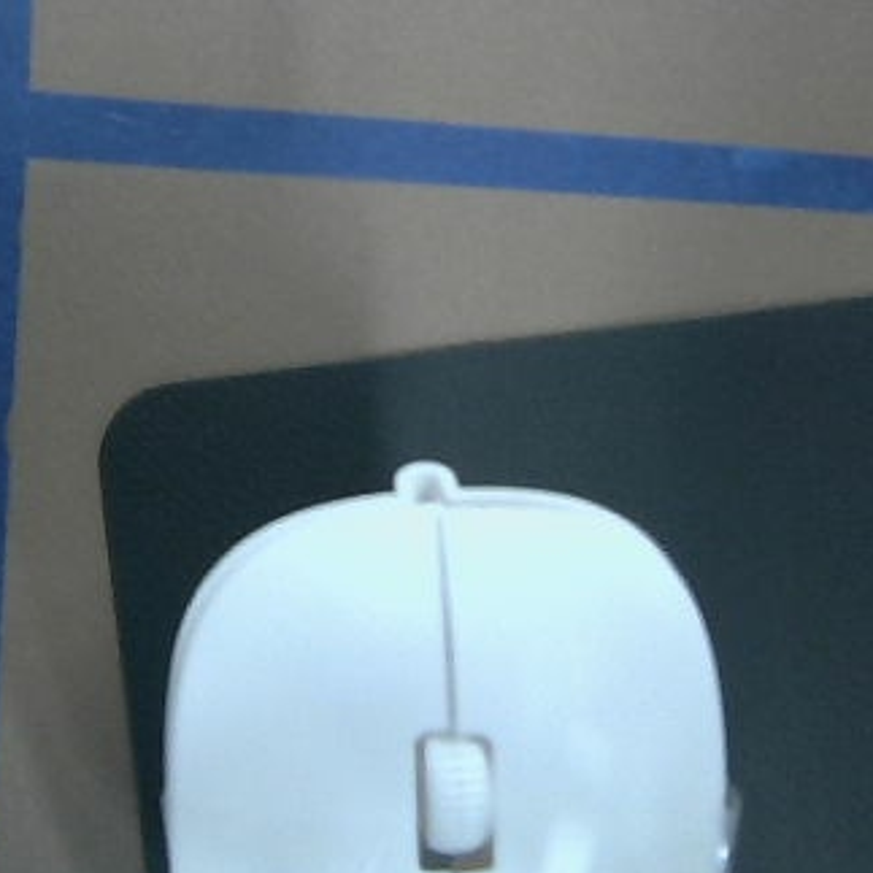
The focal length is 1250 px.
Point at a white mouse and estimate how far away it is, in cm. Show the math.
Position in the image: (447, 690)
Edges: (171, 681), (717, 681)
Span in pixels = 717 - 171 = 546 px
Physical span ≈ 5.4 cm
Distance = focal length * physical span / span in pixels = 1250 * 5.4 / 546 = 12.4 cm
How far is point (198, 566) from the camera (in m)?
0.196
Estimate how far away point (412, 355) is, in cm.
20.3
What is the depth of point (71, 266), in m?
0.189
